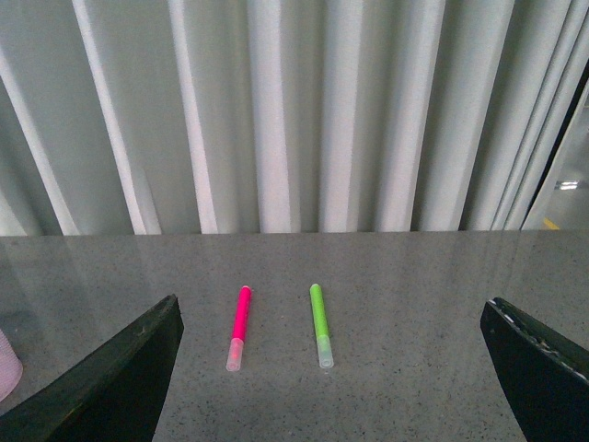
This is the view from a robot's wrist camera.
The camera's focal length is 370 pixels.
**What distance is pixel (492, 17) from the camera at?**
19.2 in.

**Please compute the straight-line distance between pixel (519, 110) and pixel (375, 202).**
10.5 in.

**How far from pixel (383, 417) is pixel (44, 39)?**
26.1 in.

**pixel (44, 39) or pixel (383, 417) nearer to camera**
Pixel (383, 417).

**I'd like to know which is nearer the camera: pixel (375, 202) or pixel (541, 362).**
Pixel (541, 362).

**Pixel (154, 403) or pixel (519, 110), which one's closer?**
Pixel (154, 403).

